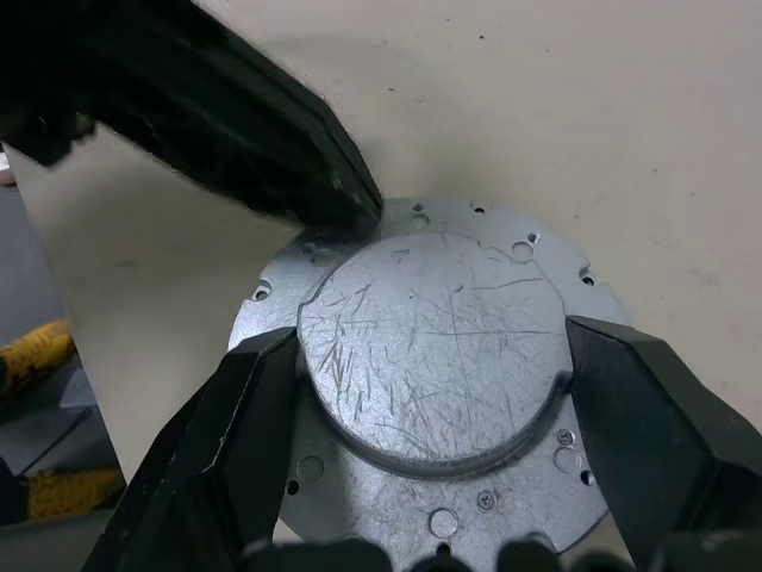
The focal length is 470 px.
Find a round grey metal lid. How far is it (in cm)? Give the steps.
Pixel: (432, 336)
Edge pixels: (315, 384), (563, 319)
Size in pixels = √((563 − 315)² + (384 − 319)²) = 256 px
Real size ≈ 5.3 cm
Distance from the camera = focal length × real size / size in pixels = 470 × 5.3 / 256 = 9.7 cm
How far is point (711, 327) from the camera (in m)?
0.137
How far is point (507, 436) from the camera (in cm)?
8.6
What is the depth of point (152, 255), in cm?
15.8
